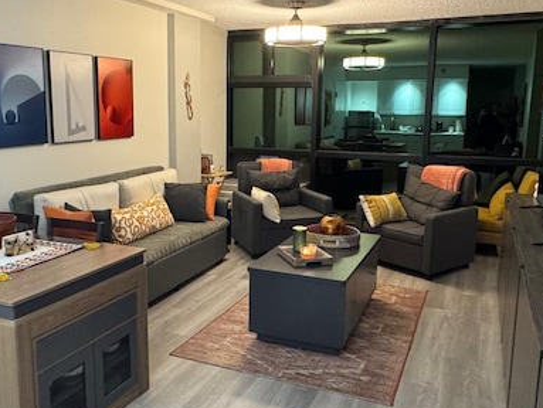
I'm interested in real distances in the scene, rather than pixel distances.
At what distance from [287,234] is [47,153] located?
241 cm

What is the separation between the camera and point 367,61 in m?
6.64

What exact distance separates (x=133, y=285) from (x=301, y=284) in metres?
1.11

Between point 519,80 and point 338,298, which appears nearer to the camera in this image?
point 338,298

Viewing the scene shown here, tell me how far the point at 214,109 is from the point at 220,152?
0.60 m

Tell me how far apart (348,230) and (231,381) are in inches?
63.7

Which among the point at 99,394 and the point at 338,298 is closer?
the point at 99,394

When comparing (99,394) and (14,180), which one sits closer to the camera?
(99,394)

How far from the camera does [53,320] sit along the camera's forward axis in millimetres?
2206

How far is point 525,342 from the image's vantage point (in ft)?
7.28

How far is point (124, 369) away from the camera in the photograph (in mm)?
2750

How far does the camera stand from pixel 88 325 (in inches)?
95.4

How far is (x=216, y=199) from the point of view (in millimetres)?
5338

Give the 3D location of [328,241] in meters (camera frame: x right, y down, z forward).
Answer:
(0.41, 0.28, 4.03)

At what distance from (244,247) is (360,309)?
6.84 feet

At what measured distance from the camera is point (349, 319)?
348cm

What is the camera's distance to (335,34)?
687cm

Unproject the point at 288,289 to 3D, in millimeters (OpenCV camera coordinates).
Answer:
(103, 543, 3448)

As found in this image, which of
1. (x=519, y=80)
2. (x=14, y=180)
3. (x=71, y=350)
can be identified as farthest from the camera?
(x=519, y=80)

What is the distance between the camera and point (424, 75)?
6.55 metres

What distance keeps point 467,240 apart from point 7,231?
13.4 ft

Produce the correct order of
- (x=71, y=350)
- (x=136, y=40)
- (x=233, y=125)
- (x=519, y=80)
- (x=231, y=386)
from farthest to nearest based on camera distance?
(x=233, y=125) → (x=519, y=80) → (x=136, y=40) → (x=231, y=386) → (x=71, y=350)

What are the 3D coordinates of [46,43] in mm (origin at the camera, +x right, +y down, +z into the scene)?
(-1777, -1267, 4148)
